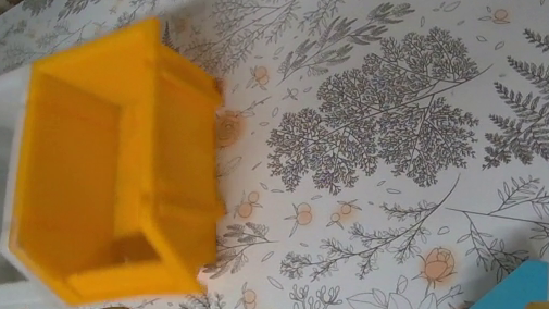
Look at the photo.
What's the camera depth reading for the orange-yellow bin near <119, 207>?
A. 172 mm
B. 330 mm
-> B
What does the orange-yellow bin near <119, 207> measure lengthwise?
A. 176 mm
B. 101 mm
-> A
